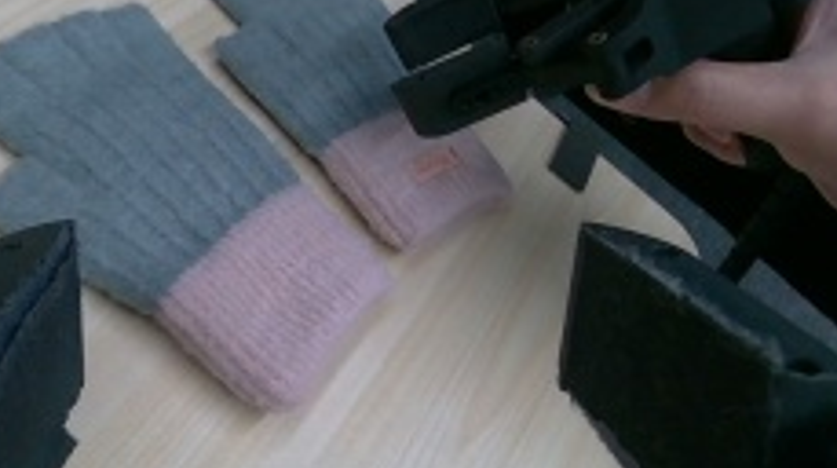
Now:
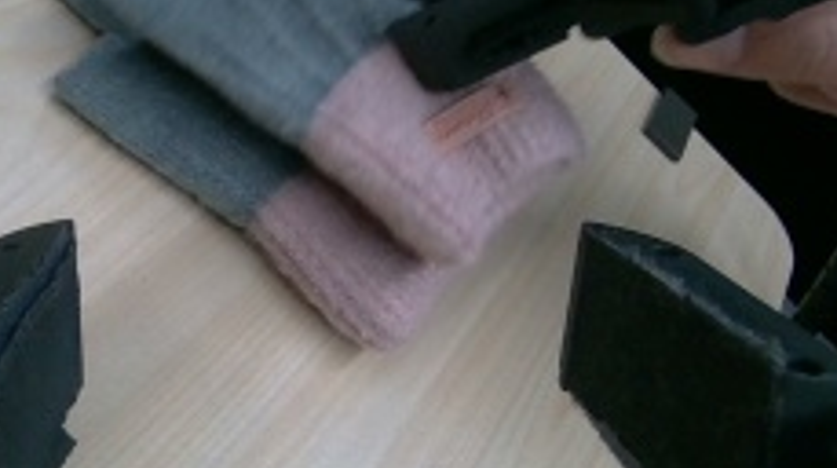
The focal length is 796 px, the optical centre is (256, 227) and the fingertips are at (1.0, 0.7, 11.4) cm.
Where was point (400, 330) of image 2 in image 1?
[289, 396]
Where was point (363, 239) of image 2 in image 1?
[255, 316]
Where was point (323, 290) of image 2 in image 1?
[222, 366]
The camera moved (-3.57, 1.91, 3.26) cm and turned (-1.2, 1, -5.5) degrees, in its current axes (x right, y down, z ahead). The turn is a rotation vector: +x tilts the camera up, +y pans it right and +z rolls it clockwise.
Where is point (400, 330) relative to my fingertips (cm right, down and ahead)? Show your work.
Match in image 1: (289, 396)
Lens distortion: small
With the camera's turn undone = (289, 396) rotated by (1.2, -1, 5.5) degrees = (260, 380)
Parallax in x = 260 - 400 = -140 px
Pixels from centre = 260 - 256 = 4 px
Depth = (focal length × move right - pixels from centre × move ahead) / parallax = (796 × (-3.57) - 4 × 3.26) / (-140) = (-2841.72 - 13.04) / (-140) = -2854.76 / (-140) = 20.4 cm
Right of the camera = (x - centre x) × depth / focal length = (400 - 256) × 20.4 / 796 = 3.7 cm
Down from the camera = (y - centre y) × depth / focal length = (330 - 227) × 20.4 / 796 = 2.6 cm
From the fingertips = (right, down, depth) - fingertips = (3.7, 2.6, 20.4) - (1.0, 0.7, 11.4) = (2.7, 1.9, 9.0) cm
Would the fingertips close on that exact spot? no
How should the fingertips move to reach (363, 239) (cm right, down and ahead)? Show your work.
Match in image 1: (255, 316)
Lens distortion: small
With the camera's turn undone = (255, 316) rotated by (1.2, -1, 5.5) degrees = (233, 298)
Parallax in x = 233 - 363 = -130 px
Pixels from centre = 233 - 256 = -23 px
Depth = (focal length × move right - pixels from centre × move ahead) / parallax = (796 × (-3.57) - (-23) × 3.26) / (-130) = (-2841.72 - (-74.98)) / (-130) = -2766.74 / (-130) = 21.3 cm
Right of the camera = (x - centre x) × depth / focal length = (363 - 256) × 21.3 / 796 = 2.9 cm
Down from the camera = (y - centre y) × depth / focal length = (239 - 227) × 21.3 / 796 = 0.3 cm
From the fingertips = (right, down, depth) - fingertips = (2.9, 0.3, 21.3) - (1.0, 0.7, 11.4) = (1.9, -0.4, 9.9) cm
Would the fingertips close on that exact spot? no
